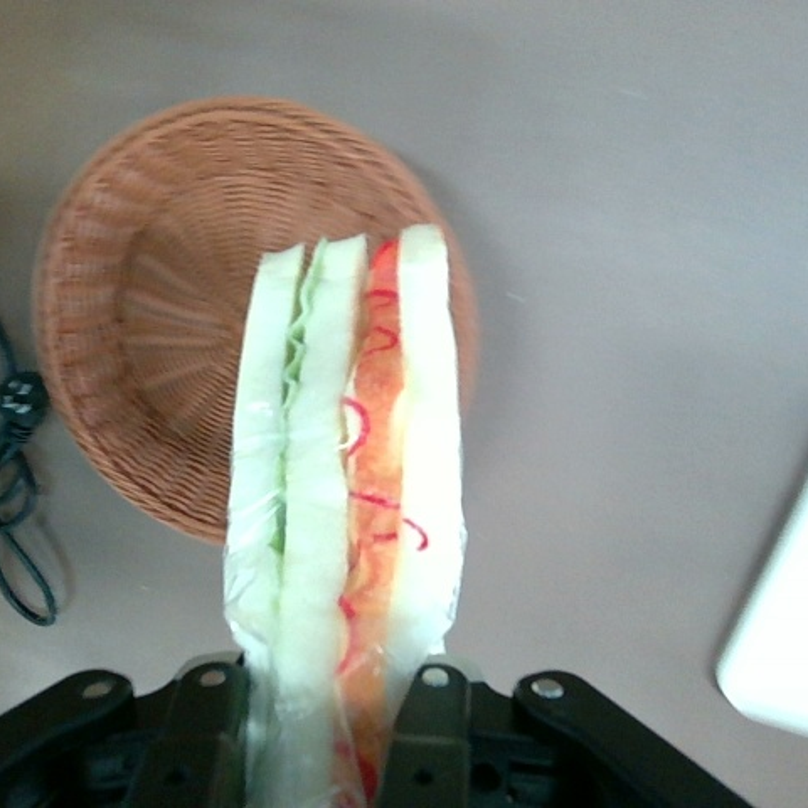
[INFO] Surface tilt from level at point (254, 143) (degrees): 60
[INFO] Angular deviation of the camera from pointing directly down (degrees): 16
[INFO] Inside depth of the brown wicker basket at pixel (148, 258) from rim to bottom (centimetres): 4.8
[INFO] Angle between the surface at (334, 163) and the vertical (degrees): 30
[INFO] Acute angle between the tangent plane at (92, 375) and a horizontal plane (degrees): 55
